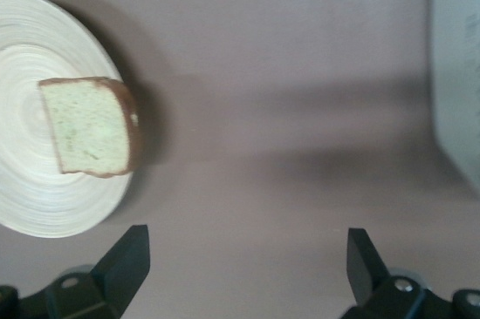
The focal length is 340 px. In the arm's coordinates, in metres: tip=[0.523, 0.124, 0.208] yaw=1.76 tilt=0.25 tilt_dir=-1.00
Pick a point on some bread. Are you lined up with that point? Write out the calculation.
Bread: at (92, 113)
Where the gripper would land: (306, 128)
Gap right in the picture ≈ -0.232 m
Gap up in the picture ≈ 0.018 m
Picture right, in the arm's axes = (cos(yaw), sin(yaw)) = (cos(1.76), sin(1.76)) = (-0.188, 0.982)
Picture up, in the arm's axes = (-sin(yaw), cos(yaw)) = (-0.982, -0.188)
Move = gap right × picture right + gap up × picture up = -0.232 × (-0.188, 0.982) + 0.018 × (-0.982, -0.188) = (0.026, -0.231) m
Goal = tip + move = (0.523, 0.124) + (0.026, -0.231) = (0.549, -0.107) m
Length of the move = √(0.026² + (-0.231)²) = 0.232 m
Lined up (within 0.02 m)? 0.232 ≥ 0.02, so no
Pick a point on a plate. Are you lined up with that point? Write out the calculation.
Plate: at (39, 42)
Where the gripper would land: (306, 128)
Gap right in the picture ≈ -0.315 m
Gap up in the picture ≈ 0.097 m
Picture right, in the arm's axes = (cos(yaw), sin(yaw)) = (cos(1.76), sin(1.76)) = (-0.188, 0.982)
Picture up, in the arm's axes = (-sin(yaw), cos(yaw)) = (-0.982, -0.188)
Move = gap right × picture right + gap up × picture up = -0.315 × (-0.188, 0.982) + 0.097 × (-0.982, -0.188) = (-0.036, -0.328) m
Goal = tip + move = (0.523, 0.124) + (-0.036, -0.328) = (0.487, -0.204) m
Length of the move = √((-0.036)² + (-0.328)²) = 0.330 m
Lined up (within 0.02 m)? 0.330 ≥ 0.02, so no
